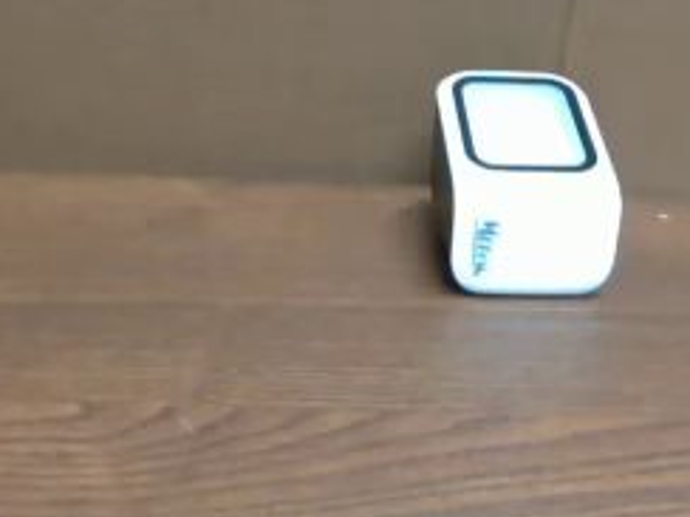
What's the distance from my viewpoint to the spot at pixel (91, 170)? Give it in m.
0.635 metres
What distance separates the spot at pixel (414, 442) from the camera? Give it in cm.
37.9 centimetres
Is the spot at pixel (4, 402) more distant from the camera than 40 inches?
no
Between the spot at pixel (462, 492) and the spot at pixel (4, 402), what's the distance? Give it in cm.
19.6 centimetres
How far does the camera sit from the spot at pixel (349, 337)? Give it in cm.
44.7 centimetres
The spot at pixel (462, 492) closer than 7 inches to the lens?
no
